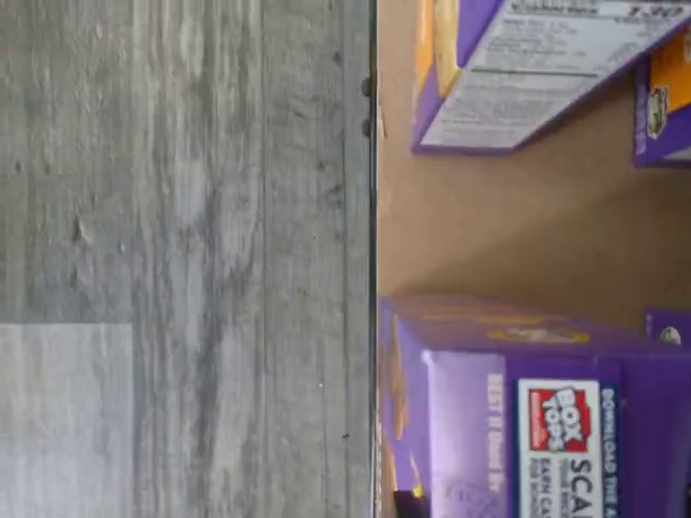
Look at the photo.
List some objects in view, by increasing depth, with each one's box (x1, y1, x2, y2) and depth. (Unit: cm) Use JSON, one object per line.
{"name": "purple cardboard box", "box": [412, 0, 691, 153], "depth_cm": 18.8}
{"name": "purple cardboard box", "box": [634, 26, 691, 167], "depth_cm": 28.1}

